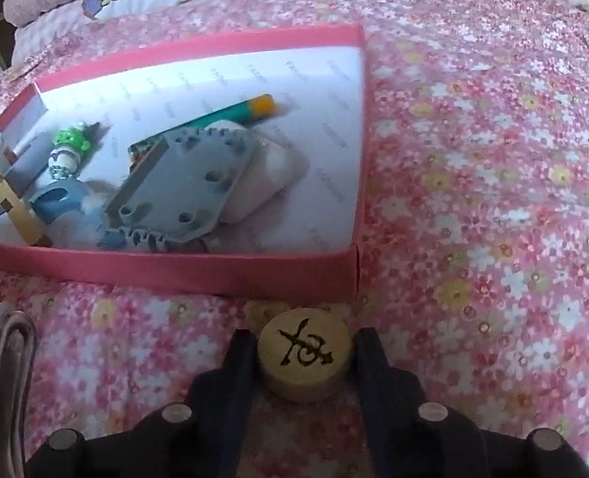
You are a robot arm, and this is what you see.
As far as I can tell, point (206, 366) is 0.13 m from the camera.
Measured from the camera, point (364, 239) is 0.15 m away.
Out of point (440, 204) and point (184, 333), closest to the camera is point (184, 333).
